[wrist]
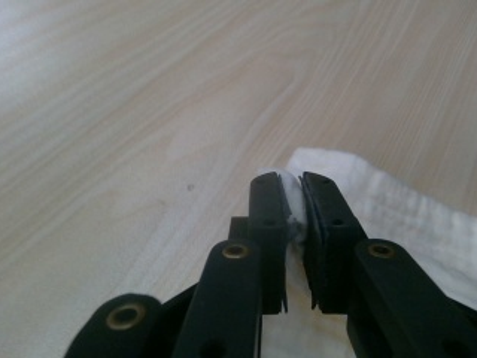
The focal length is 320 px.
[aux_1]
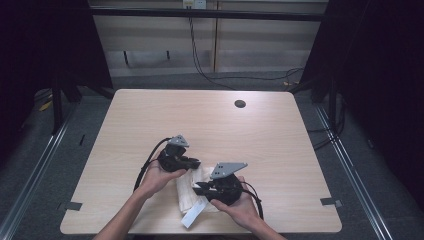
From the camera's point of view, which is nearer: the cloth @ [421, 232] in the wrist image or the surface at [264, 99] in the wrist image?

The cloth @ [421, 232] in the wrist image is closer.

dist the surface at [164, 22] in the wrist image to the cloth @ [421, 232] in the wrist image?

roughly 196 mm

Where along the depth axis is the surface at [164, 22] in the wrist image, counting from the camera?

209 mm from the camera.

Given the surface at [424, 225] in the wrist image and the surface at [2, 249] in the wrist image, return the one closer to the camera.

It's the surface at [2, 249] in the wrist image.

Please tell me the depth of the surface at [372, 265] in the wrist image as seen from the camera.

Its depth is about 64 mm.

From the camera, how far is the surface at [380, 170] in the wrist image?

Maybe 177 mm.

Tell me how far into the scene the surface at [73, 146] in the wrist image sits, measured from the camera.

Looks like 159 mm.

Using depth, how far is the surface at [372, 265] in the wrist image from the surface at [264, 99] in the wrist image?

I get 144 mm.

